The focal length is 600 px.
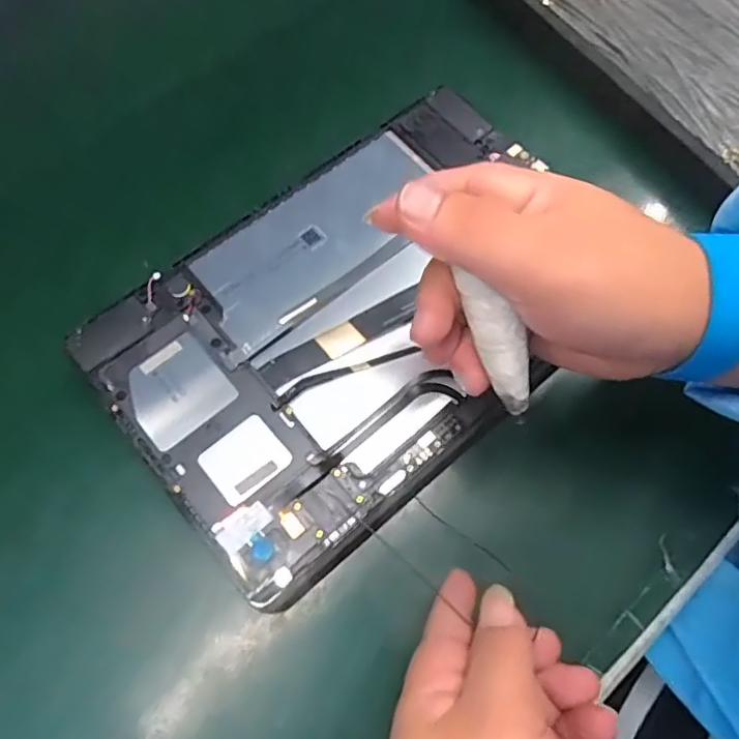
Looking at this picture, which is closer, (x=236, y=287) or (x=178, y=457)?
(x=178, y=457)

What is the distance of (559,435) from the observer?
298mm

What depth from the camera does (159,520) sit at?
0.28 metres

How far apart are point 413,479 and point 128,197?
1.264 feet

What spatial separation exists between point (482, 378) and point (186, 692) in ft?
0.59

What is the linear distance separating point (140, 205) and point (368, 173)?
276mm

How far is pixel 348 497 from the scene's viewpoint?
0.25 meters

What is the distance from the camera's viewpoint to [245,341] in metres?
0.28

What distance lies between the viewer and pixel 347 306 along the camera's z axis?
0.28 m

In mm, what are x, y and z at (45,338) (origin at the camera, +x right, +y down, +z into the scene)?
(-185, -17, 344)

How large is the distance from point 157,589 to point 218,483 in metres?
0.06

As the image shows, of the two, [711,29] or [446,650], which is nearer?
[446,650]

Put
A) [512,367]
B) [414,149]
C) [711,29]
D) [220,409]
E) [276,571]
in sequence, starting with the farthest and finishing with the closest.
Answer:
[711,29] > [414,149] > [220,409] > [276,571] > [512,367]

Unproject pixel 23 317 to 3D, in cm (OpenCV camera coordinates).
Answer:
(-20.5, -3.1, 35.7)

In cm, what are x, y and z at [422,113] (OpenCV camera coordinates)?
(2.9, -13.7, 32.3)

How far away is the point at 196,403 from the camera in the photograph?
0.27 metres

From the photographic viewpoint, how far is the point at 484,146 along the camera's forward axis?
1.040 feet

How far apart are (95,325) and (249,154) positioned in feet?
0.98

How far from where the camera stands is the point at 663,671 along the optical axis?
0.844 feet

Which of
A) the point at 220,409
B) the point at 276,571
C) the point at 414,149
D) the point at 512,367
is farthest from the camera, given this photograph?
the point at 414,149

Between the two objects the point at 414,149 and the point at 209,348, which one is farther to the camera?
the point at 414,149

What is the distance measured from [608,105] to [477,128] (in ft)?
0.29

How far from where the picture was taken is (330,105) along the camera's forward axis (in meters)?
0.50
